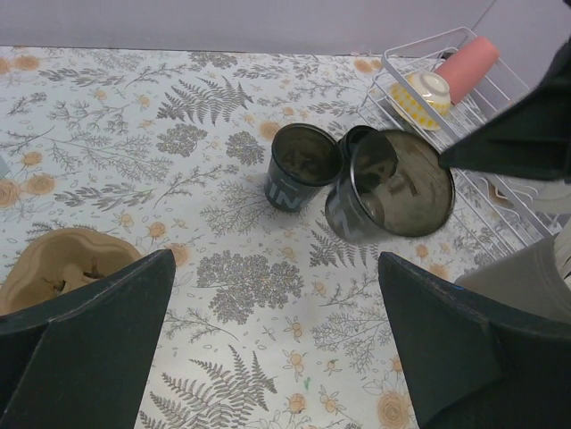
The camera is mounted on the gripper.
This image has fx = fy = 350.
What is the real-world size of the pink cup seen at (467,67) at its longest?

About 10.3 cm, I think.

The pink cup seen at (467,67) — depth?

Somewhere near 62.4 cm.

I need the width of the pink cup seen at (467,67).

Around 7.0 cm, I'd say.

